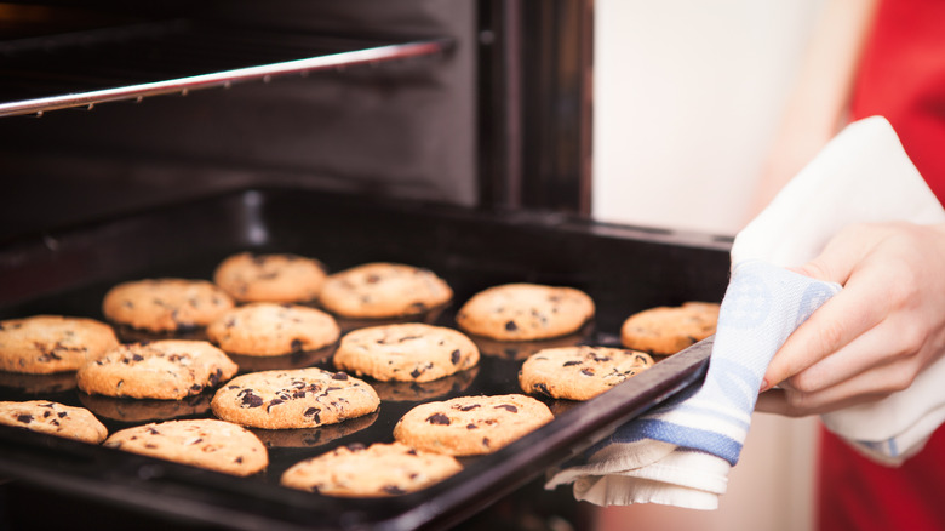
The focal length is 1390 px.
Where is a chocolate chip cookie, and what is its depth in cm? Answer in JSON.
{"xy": [371, 472], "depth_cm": 54.3}
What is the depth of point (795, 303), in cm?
57.9
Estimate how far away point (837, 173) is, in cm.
65.2
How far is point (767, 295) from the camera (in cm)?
57.7
